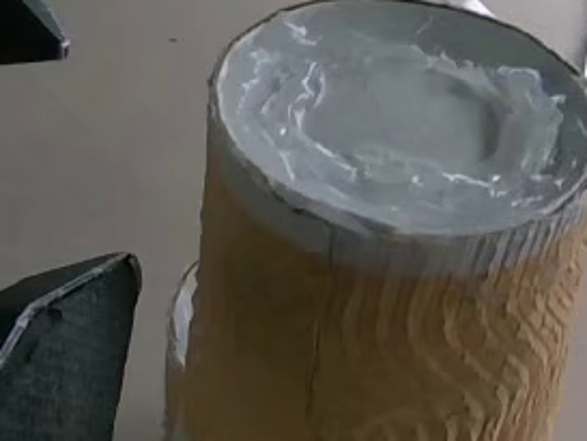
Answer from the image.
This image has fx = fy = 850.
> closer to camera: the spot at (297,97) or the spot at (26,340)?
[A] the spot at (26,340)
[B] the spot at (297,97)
A
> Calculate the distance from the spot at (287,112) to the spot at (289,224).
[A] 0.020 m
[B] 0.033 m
A
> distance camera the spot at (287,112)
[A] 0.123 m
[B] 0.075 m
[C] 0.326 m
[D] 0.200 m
A
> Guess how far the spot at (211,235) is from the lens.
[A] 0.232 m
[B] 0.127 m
B
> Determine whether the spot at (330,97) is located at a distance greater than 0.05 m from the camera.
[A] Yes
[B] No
A
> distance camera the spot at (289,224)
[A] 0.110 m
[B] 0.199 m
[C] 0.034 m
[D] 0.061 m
A
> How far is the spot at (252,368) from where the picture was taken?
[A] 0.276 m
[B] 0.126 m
B
